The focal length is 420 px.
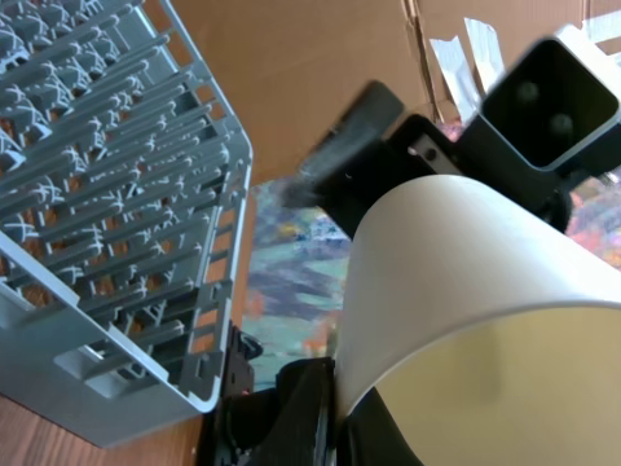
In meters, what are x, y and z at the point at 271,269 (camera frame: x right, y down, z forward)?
(-0.098, 0.094, 1.080)

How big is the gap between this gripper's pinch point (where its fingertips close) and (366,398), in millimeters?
23

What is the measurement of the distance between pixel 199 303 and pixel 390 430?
395 millimetres

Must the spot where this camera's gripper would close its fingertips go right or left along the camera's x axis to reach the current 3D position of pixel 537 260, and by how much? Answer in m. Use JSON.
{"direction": "right", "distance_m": 0.038}

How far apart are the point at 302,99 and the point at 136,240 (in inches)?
18.43

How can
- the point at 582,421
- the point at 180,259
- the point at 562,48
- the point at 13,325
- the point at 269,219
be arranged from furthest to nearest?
the point at 269,219
the point at 180,259
the point at 13,325
the point at 562,48
the point at 582,421

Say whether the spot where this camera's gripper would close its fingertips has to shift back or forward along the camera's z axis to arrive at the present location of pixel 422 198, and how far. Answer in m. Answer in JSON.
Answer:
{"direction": "forward", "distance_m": 0.028}

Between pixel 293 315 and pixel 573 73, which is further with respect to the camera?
pixel 293 315

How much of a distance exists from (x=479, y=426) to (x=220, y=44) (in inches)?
30.44

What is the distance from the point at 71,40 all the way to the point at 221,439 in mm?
464

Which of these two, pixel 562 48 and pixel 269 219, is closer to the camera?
pixel 562 48

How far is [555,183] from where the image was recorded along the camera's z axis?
173 millimetres

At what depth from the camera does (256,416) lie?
0.48m

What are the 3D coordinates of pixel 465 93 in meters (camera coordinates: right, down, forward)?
(0.317, -0.285, 0.841)

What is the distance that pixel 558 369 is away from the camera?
11.3cm

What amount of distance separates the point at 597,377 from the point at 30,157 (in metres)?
0.44

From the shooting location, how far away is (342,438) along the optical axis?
2.92 inches

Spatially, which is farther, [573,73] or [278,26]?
[278,26]

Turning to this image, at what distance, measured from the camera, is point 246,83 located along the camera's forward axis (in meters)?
0.80

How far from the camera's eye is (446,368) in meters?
0.13

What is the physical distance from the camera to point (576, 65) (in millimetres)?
155

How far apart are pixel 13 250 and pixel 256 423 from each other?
0.33 m

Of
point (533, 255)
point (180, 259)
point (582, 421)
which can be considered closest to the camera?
point (533, 255)

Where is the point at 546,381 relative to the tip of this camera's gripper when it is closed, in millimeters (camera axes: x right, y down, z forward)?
(62, 8, 20)

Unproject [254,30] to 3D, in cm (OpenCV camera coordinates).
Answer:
(-9.8, -35.5, 74.3)

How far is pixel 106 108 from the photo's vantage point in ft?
1.63

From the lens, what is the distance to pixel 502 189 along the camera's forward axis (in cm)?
18.3
